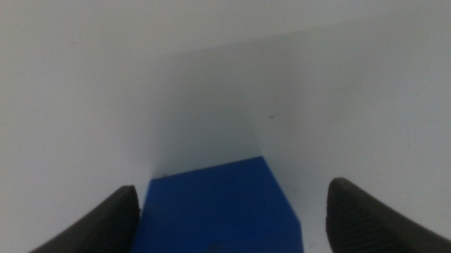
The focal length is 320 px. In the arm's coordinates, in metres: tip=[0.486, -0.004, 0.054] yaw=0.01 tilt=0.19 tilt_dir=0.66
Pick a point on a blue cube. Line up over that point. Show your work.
Blue cube: at (214, 206)
Going straight down, the gripper lands at: (236, 209)
Gap right in the image ~ -0.008 m
Gap up in the image ~ 0.001 m
Image right, in the arm's axes = (cos(yaw), sin(yaw)) = (cos(0.01), sin(0.01)) = (1.000, 0.010)
Image up, in the arm's axes = (-sin(yaw), cos(yaw)) = (-0.010, 1.000)
Move = gap right * image right + gap up * image up = -0.008 * (1.000, 0.010) + 0.001 * (-0.010, 1.000) = (-0.008, 0.001) m
Target = tip + move = (0.486, -0.004) + (-0.008, 0.001) = (0.478, -0.003) m
Length of the move = sqrt((-0.008)**2 + 0.001**2) = 0.008 m
Lined up to begin with (within 0.02 m)? 0.008 < 0.02, so yes
